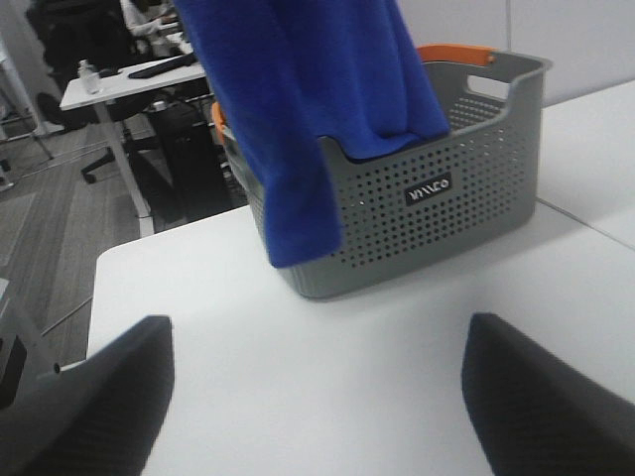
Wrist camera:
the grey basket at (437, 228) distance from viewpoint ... 458 millimetres
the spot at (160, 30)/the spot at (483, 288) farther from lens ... The spot at (160, 30)
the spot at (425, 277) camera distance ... 437 millimetres
